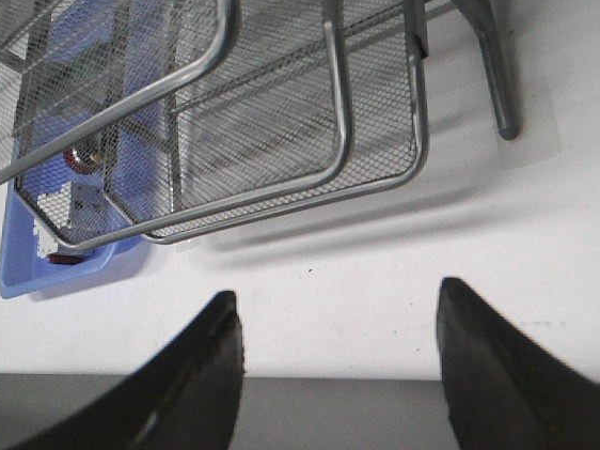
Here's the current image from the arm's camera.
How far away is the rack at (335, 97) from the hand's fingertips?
Roughly 10.1cm.
